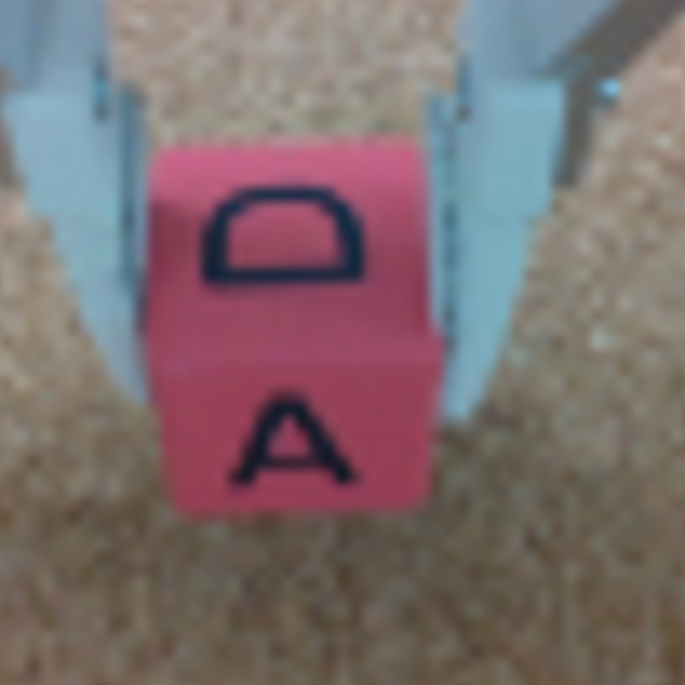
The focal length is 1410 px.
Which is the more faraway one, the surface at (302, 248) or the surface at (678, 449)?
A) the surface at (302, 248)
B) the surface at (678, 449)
B
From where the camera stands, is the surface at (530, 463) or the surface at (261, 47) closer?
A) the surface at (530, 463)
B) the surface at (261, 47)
A
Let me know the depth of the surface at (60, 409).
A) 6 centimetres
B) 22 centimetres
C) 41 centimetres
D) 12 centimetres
B
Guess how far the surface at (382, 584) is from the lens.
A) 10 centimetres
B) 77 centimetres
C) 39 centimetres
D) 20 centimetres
D
